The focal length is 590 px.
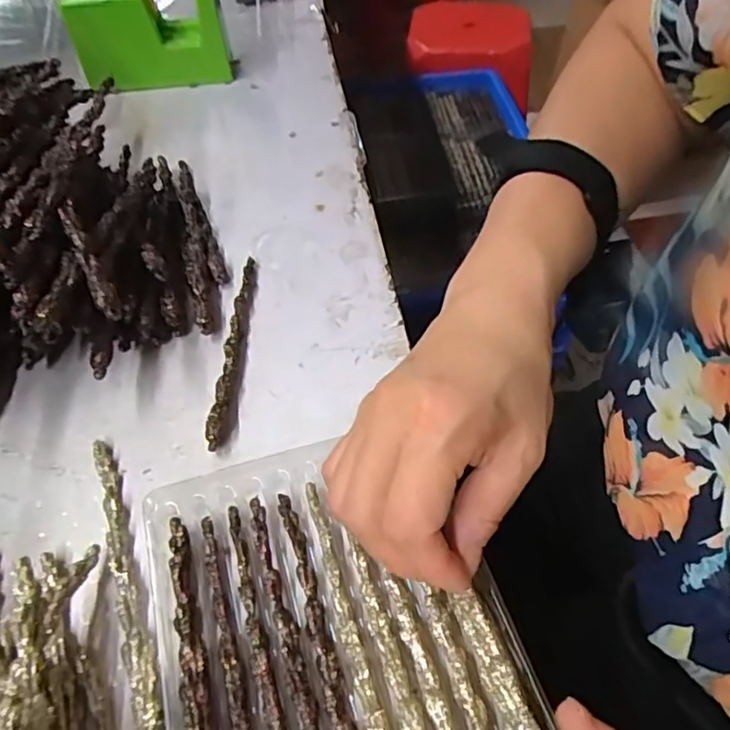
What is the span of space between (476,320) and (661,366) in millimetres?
81

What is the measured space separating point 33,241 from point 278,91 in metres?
0.315

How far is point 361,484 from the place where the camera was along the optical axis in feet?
0.753

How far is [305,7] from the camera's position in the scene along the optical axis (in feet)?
2.203

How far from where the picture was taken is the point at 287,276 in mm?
402

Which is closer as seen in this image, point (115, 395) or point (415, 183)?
point (115, 395)

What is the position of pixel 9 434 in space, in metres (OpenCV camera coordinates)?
(-0.195, 0.039, 0.326)

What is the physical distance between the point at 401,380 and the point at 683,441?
13.0 centimetres

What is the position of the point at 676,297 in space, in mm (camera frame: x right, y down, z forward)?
(128, -27, 241)

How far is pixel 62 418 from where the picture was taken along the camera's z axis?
333 mm

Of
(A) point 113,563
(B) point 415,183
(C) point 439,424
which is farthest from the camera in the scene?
(B) point 415,183

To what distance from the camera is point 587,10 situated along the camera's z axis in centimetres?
166.9

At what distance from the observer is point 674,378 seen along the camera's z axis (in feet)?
0.803

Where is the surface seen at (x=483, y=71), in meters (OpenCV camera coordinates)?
(0.239, -0.581, 1.226)

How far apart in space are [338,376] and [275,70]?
38.0cm

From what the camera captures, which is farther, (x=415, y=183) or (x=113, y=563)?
(x=415, y=183)

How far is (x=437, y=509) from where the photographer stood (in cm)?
21.0

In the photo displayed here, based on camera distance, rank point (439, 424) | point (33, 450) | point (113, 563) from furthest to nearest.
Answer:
point (33, 450), point (113, 563), point (439, 424)

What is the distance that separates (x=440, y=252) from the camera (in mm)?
1083

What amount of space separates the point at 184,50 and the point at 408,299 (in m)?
0.391

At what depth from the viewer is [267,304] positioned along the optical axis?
1.268 ft

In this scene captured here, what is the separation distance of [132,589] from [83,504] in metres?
0.061

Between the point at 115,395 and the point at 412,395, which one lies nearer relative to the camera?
the point at 412,395
